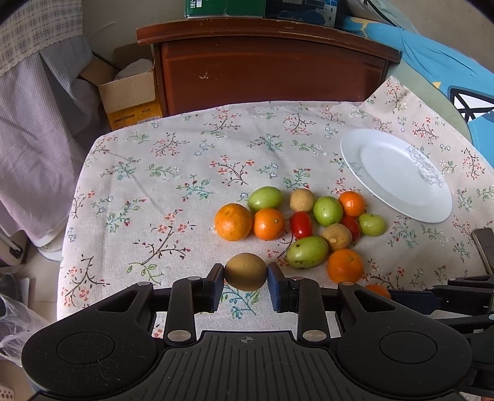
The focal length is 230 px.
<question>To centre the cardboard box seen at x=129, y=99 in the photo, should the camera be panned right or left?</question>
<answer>left</answer>
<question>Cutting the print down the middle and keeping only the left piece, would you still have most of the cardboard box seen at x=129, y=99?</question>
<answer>yes</answer>
